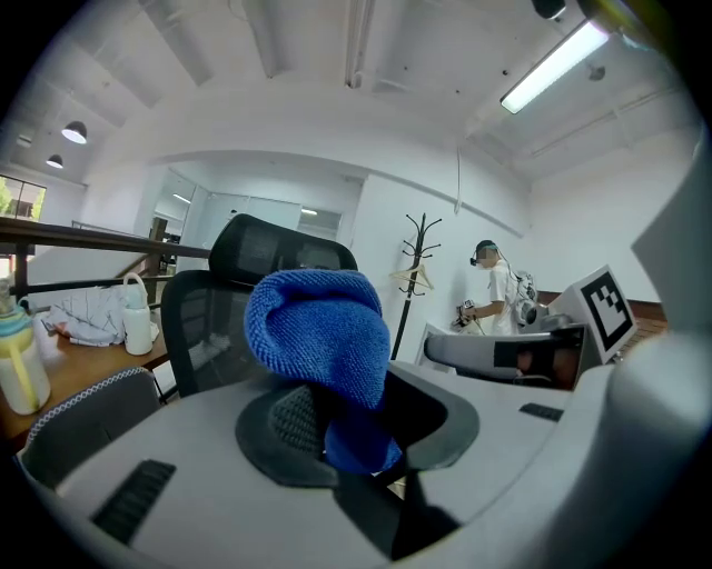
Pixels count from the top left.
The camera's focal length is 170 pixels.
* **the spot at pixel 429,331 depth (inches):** 61.9
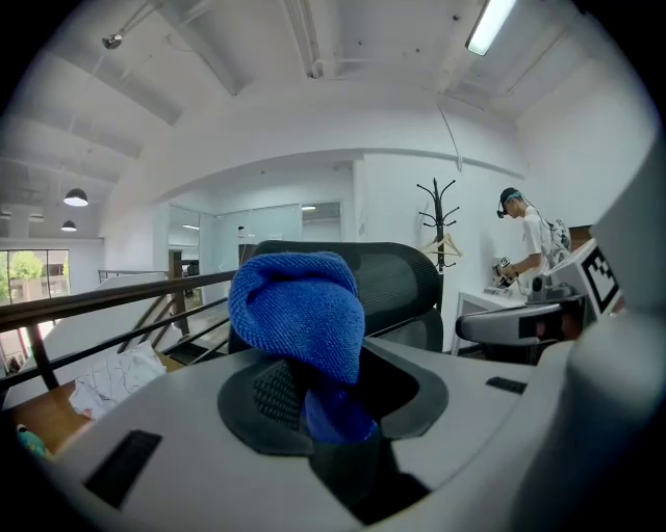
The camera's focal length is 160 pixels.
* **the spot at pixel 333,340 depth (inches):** 2.8
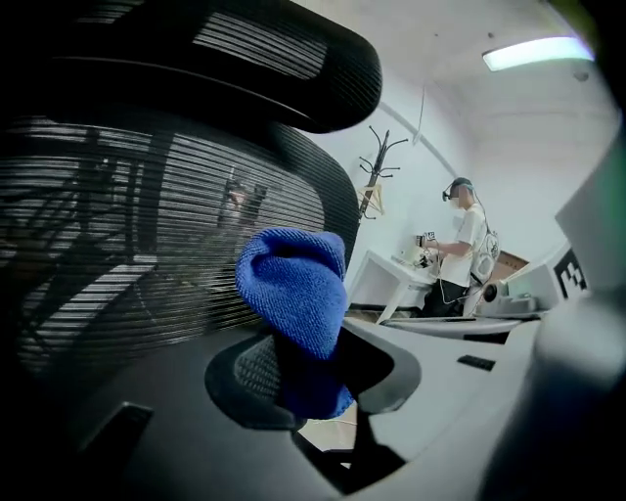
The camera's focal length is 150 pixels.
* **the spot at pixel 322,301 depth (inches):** 2.9
